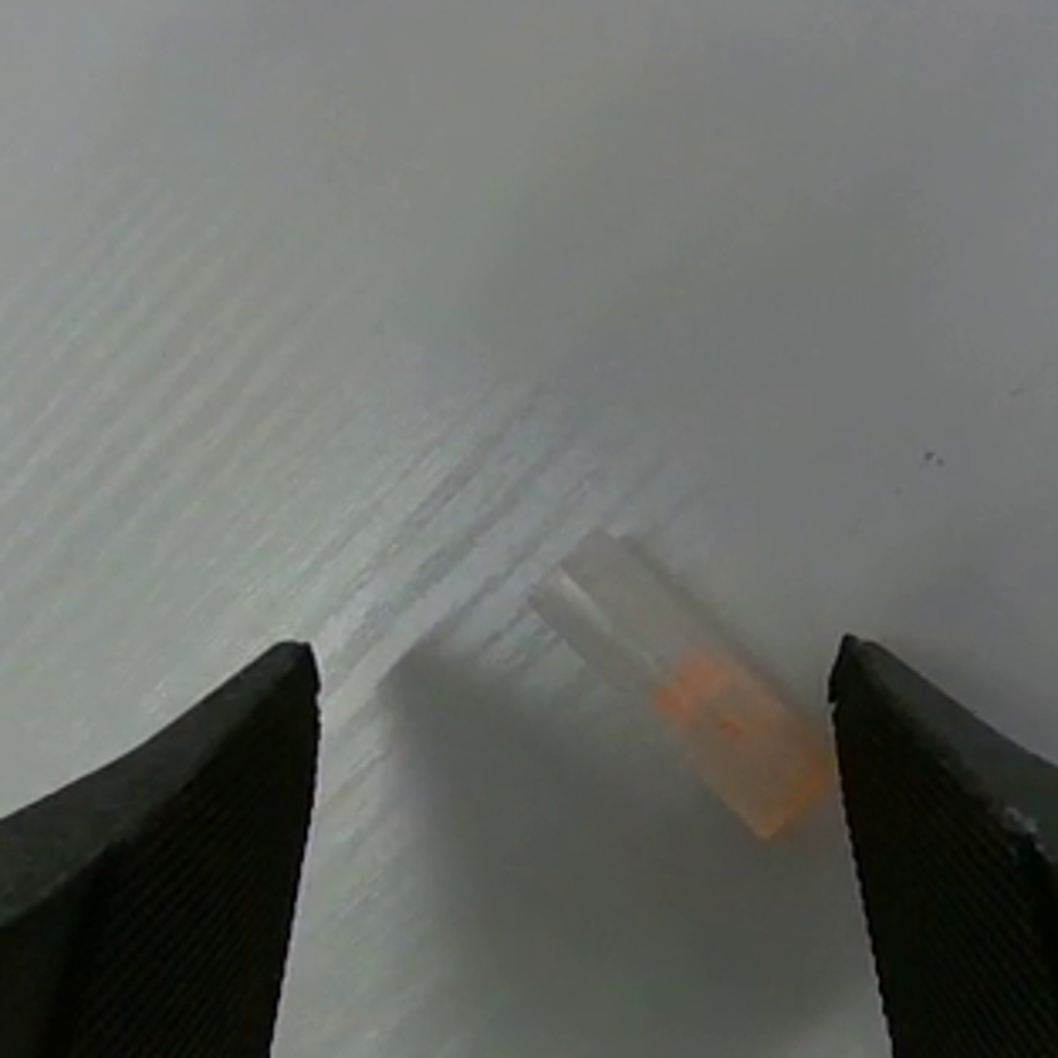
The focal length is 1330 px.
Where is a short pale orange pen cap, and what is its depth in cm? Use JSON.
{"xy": [694, 687], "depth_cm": 15.7}
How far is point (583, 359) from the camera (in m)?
0.164
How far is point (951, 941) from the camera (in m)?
0.105
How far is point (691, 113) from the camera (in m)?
0.165
